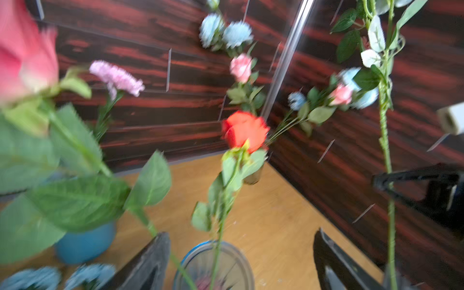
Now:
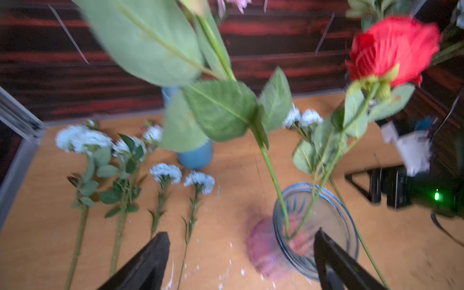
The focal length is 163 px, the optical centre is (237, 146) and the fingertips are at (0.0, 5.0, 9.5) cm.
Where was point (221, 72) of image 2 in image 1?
[83, 165]
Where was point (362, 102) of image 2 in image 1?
[235, 164]
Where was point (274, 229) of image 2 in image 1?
out of view
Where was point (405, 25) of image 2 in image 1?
[246, 116]
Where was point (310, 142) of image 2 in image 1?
[206, 202]
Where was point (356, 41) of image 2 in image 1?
[224, 124]
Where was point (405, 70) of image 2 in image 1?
[253, 143]
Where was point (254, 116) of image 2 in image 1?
[126, 198]
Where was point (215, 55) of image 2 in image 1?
[76, 152]
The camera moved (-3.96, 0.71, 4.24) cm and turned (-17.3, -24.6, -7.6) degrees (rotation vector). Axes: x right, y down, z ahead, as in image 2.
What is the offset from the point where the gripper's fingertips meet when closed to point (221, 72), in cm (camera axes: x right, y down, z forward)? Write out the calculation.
Same point in image 1: (83, 165)
Lens distortion: small
Corrected for the turn = (83, 165) rotated by (17.3, 24.6, 7.6) degrees = (182, 104)
Disparity in x = 182 - 221 = -39 px
Pixels from centre = 182 - 237 = -55 px
Depth = (focal length × move right - pixels from centre × move ahead) / disparity = (163 × (-3.96) - (-55) × 4.24) / (-39) = (-645.48 - (-233.2)) / (-39) = -412.28 / (-39) = 10.6 cm
Right of the camera ≈ -1.1 cm
Down from the camera ≈ -4.6 cm
Offset = (right, down, depth) - fingertips = (-1.1, -4.6, 10.6) - (0.0, 5.0, 9.5) = (-1.1, -9.6, 1.1) cm
If I closed now, would that point be between the fingertips? no
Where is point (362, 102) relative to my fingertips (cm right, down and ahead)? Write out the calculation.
Same point in image 1: (235, 164)
Lens distortion: small
Corrected for the turn = (235, 164) rotated by (17.3, 24.6, 7.6) degrees = (311, 118)
Disparity in x = 311 - 362 = -51 px
Pixels from centre = 311 - 237 = 74 px
Depth = (focal length × move right - pixels from centre × move ahead) / disparity = (163 × (-3.96) - 74 × 4.24) / (-51) = (-645.48 - 313.76) / (-51) = -959.24 / (-51) = 18.8 cm
Right of the camera ≈ 14.4 cm
Down from the camera ≈ -4.8 cm
Offset = (right, down, depth) - fingertips = (14.4, -4.8, 18.8) - (0.0, 5.0, 9.5) = (14.4, -9.8, 9.3) cm
If I closed now, would that point be between the fingertips? no
